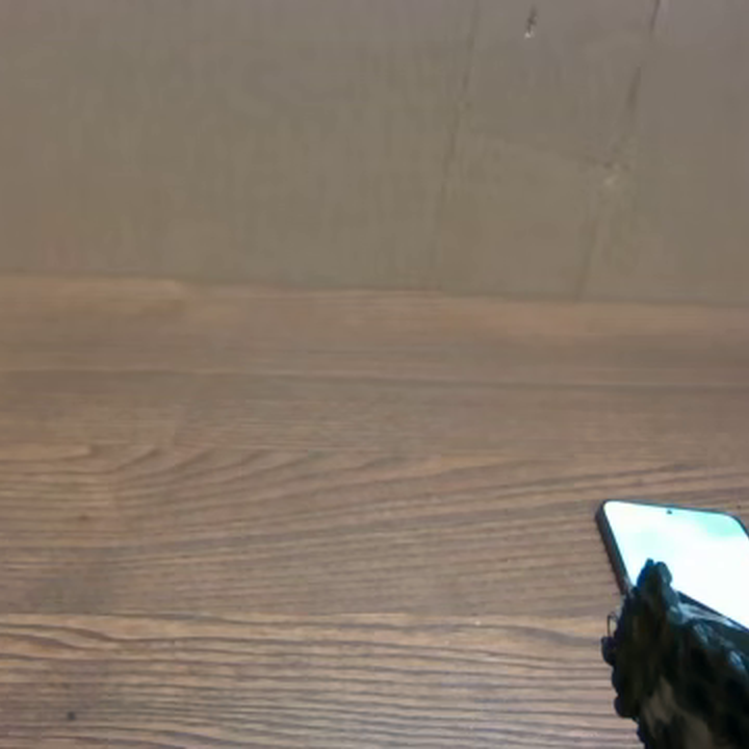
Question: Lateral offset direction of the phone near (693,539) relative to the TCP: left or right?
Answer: right

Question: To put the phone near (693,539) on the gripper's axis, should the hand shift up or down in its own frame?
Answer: down

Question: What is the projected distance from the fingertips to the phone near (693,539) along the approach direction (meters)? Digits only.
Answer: 0.205

